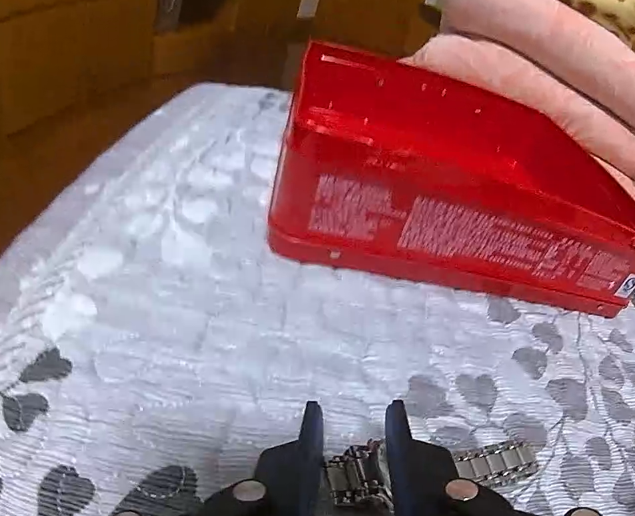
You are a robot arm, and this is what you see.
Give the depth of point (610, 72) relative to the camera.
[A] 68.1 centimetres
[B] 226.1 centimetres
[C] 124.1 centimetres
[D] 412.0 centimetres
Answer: A
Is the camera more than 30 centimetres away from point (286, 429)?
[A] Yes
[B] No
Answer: B
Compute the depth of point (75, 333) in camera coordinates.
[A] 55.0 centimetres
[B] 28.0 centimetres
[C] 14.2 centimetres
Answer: C
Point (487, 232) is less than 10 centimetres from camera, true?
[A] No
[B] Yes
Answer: A
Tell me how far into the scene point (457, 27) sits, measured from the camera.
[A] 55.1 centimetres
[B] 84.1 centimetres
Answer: B
